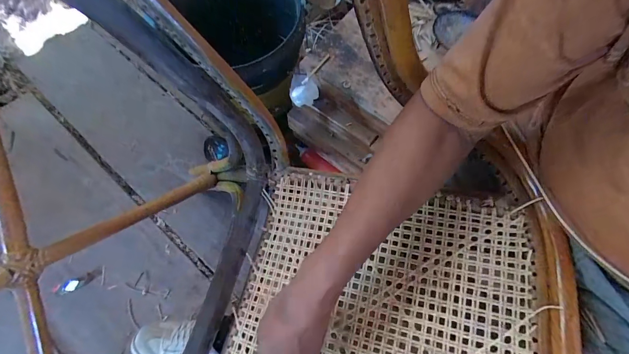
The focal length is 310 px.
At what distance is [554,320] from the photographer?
0.324 meters

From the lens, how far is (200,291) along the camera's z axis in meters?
0.712

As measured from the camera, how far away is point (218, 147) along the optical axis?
0.821 m

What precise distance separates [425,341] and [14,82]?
156.5 centimetres

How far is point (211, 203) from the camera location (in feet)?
2.582

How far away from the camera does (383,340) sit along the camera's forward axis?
36.1 cm

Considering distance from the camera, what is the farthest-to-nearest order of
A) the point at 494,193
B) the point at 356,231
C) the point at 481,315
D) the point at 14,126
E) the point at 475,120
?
the point at 14,126
the point at 494,193
the point at 481,315
the point at 356,231
the point at 475,120

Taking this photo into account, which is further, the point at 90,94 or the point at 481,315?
the point at 90,94

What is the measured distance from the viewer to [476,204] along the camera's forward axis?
38.0cm

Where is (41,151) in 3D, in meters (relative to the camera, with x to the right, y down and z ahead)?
(-0.765, -0.070, 0.866)

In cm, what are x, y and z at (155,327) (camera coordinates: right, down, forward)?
(-31.8, 30.2, 61.8)

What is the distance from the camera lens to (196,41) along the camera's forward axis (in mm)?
371

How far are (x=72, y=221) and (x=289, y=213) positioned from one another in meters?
0.666

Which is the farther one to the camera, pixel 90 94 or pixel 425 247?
pixel 90 94

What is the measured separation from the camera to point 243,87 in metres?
0.424

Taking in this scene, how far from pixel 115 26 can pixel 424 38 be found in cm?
51.5

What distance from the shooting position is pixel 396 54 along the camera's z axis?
0.312 meters

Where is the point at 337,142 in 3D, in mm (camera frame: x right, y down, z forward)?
(47, -72, 648)

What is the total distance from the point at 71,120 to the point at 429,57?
3.189 ft

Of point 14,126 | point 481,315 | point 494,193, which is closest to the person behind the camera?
point 481,315

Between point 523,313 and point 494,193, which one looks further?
point 494,193

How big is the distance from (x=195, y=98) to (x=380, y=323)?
37.8cm

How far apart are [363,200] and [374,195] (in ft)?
0.041
